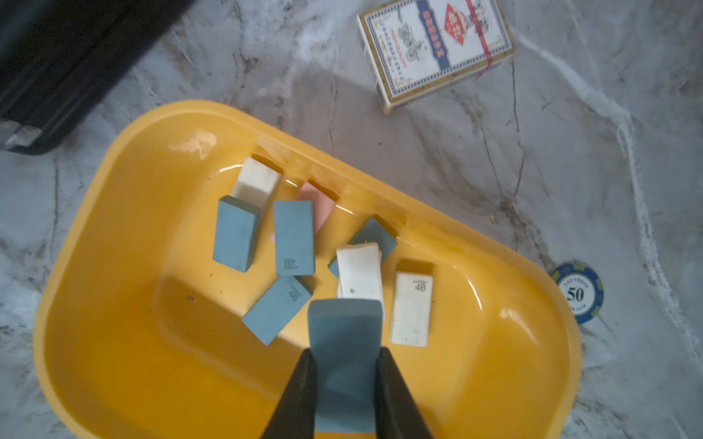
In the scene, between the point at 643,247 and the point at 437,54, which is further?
the point at 643,247

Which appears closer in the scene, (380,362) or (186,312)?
(380,362)

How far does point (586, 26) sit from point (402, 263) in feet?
0.662

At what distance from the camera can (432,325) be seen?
18.2 centimetres

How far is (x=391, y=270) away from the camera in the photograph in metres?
0.181

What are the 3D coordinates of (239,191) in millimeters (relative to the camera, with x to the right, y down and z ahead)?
(-74, -17, 170)

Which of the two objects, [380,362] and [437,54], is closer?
[380,362]

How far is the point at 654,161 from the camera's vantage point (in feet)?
0.608

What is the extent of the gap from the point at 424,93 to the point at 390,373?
154 mm

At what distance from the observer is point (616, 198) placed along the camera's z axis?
0.610 feet

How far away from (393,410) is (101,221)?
15.4 centimetres

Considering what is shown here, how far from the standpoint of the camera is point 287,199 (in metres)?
0.178

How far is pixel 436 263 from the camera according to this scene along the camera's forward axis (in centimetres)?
18.1

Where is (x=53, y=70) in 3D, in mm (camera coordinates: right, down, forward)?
(-172, -80, 145)

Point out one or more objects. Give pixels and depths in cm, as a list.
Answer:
- blue eraser (344, 328): 8.5 cm
- storage box (101, 288): 14.0 cm

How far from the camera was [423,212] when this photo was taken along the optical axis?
0.397 feet

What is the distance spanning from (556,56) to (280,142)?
7.95 inches

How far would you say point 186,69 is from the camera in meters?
0.182
